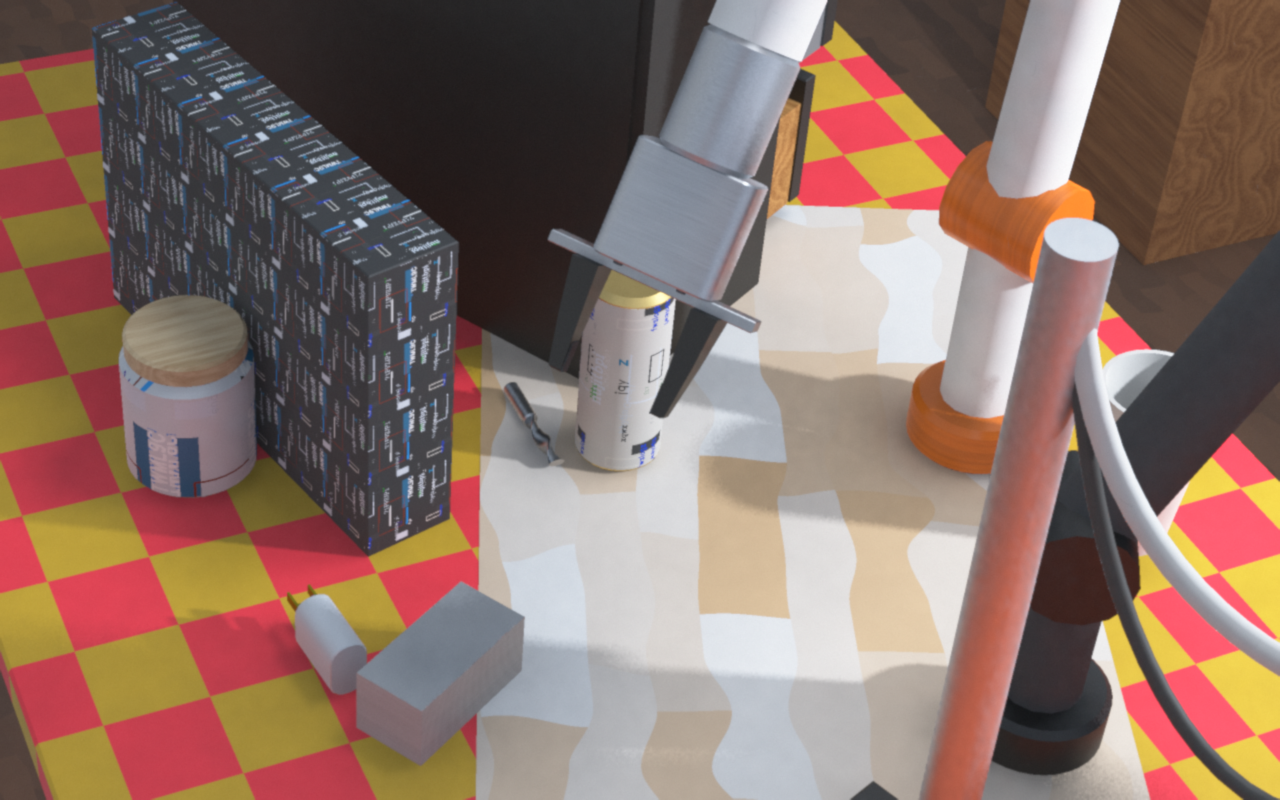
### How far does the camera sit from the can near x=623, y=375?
142 centimetres

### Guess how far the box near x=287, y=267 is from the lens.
134 centimetres

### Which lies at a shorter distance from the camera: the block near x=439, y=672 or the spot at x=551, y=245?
the block near x=439, y=672

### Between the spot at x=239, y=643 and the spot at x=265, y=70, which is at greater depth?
the spot at x=265, y=70

